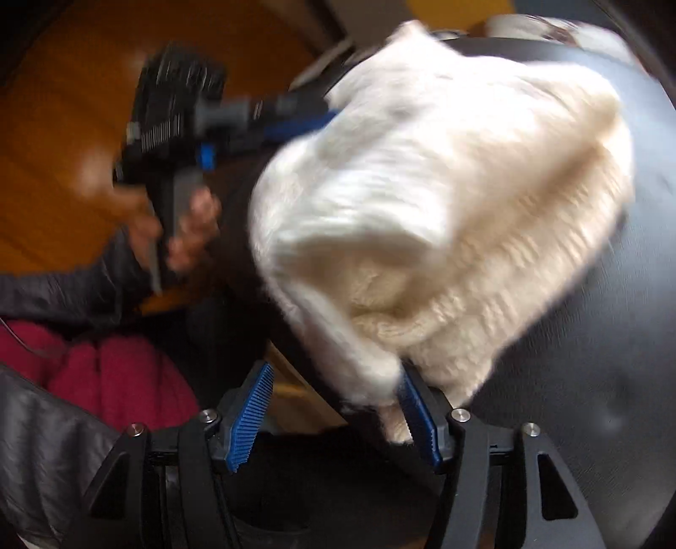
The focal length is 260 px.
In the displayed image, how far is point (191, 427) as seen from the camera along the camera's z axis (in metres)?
0.07

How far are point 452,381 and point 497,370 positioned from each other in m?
0.05

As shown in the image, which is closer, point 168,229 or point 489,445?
point 489,445

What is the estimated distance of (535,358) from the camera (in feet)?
0.35

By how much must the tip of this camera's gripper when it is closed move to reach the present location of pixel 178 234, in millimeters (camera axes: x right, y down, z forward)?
(-134, -88, 62)

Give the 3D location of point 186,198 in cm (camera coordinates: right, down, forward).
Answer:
(-11.8, -7.8, 17.7)

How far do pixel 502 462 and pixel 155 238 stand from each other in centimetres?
26.8

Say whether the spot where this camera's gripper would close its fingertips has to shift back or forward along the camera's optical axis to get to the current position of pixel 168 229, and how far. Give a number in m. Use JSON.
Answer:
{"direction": "forward", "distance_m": 0.058}

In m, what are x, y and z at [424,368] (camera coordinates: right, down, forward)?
(0.039, 0.031, 0.102)

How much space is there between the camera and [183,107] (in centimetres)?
10.8

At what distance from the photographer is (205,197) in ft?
0.60

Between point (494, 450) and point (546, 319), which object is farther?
point (546, 319)

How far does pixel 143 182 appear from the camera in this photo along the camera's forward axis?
153 mm

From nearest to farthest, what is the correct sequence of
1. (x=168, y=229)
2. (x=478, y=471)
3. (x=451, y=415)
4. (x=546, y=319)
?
1. (x=478, y=471)
2. (x=451, y=415)
3. (x=546, y=319)
4. (x=168, y=229)

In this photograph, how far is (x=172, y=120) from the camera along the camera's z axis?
0.374 feet

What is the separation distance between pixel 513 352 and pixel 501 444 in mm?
81

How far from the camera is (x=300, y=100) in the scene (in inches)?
4.87

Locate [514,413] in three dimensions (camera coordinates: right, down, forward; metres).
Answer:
(0.100, 0.066, 0.106)

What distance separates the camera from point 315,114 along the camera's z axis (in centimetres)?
13.0

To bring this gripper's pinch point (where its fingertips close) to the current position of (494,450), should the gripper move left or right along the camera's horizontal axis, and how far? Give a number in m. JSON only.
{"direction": "right", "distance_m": 0.046}

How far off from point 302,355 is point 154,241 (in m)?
0.17

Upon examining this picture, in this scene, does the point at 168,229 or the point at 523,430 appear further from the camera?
the point at 168,229

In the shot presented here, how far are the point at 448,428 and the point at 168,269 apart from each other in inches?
9.59

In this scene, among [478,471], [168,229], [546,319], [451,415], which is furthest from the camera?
[168,229]

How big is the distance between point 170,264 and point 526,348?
0.916ft

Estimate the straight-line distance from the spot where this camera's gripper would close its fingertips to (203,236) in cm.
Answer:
16.1

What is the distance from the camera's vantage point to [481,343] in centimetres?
9.2
